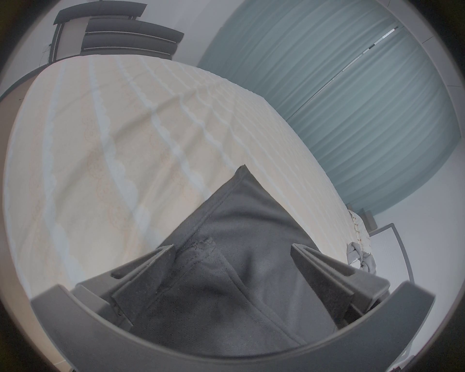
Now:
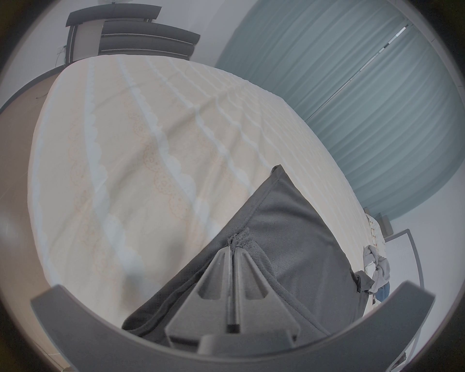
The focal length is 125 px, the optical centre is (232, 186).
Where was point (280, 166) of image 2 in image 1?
[244, 166]
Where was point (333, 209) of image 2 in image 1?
[311, 209]
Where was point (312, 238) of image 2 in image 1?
[282, 243]
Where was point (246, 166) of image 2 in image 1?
[204, 167]
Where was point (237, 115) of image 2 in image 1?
[203, 113]
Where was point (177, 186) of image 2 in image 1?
[118, 194]
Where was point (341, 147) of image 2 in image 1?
[322, 145]
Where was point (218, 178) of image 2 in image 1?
[166, 183]
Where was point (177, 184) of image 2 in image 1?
[118, 191]
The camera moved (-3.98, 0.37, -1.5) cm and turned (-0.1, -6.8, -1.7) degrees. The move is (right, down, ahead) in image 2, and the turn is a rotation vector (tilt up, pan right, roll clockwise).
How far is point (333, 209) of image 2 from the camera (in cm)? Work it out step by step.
In image 1: (311, 209)
Lens distortion: too large to triangulate
Estimated depth ≈ 31.6 cm
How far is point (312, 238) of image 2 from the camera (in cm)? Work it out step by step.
In image 1: (282, 243)
Lens distortion: too large to triangulate
Estimated depth ≈ 17.9 cm
